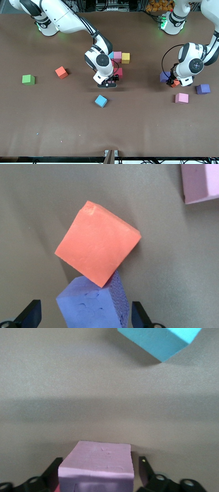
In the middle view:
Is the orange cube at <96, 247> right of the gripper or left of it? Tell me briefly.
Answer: right
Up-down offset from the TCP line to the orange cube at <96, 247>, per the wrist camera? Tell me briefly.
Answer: Just 67 mm up.
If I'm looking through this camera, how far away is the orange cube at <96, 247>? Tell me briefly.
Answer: About 142 mm from the camera.
